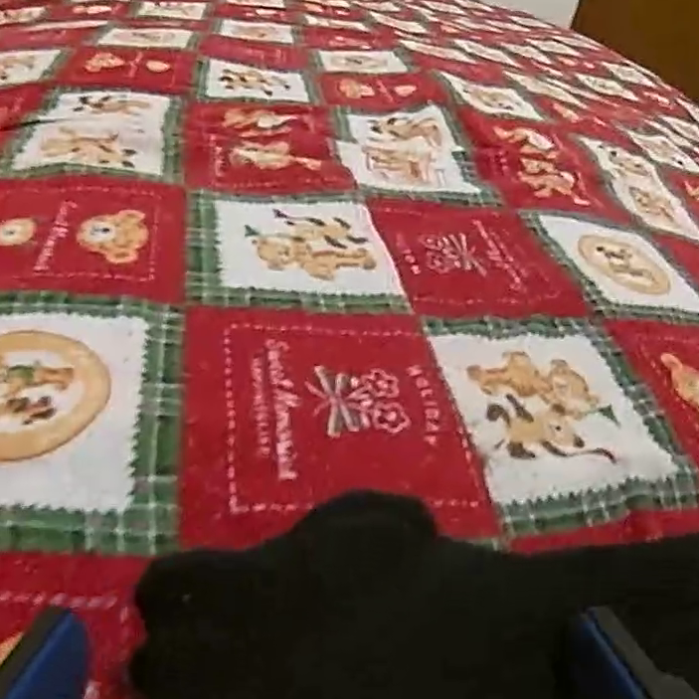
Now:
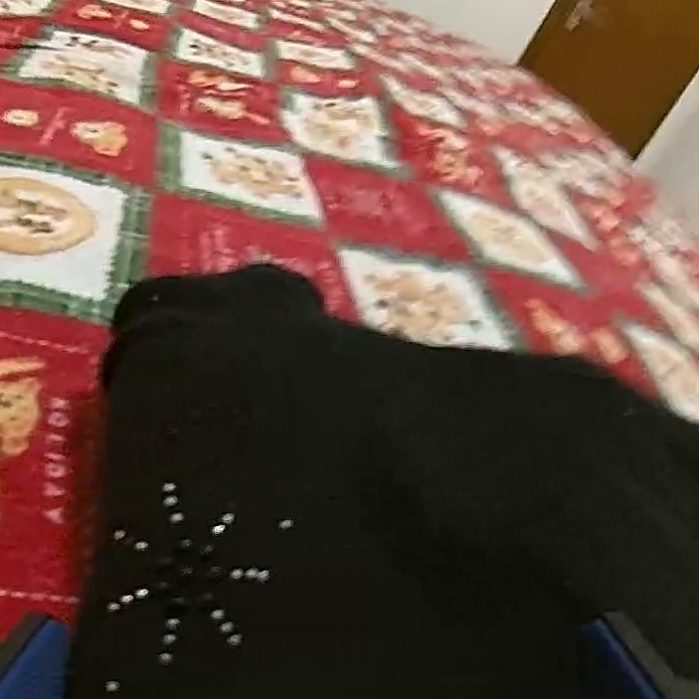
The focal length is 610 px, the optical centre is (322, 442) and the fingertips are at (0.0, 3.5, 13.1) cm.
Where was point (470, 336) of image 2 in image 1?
[607, 430]
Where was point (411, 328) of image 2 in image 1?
[533, 439]
